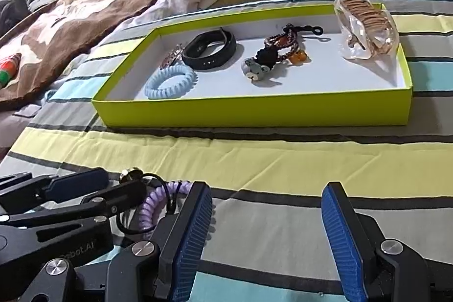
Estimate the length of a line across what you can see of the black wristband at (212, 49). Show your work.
Actual span ~ 6.0 cm
Opposite edges: (181, 56), (236, 44)
Span in the image = sqrt((236 - 181)**2 + (56 - 44)**2) = 56 px
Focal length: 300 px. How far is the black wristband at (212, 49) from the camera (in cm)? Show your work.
Distance = focal length * actual span / span in the image = 300 * 6.0 / 56 = 32.1 cm
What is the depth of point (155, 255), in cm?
7.4
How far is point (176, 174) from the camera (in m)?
0.213
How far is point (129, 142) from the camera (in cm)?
25.1
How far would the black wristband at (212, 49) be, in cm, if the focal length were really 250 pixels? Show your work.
Distance = focal length * actual span / span in the image = 250 * 6.0 / 56 = 26.8 cm
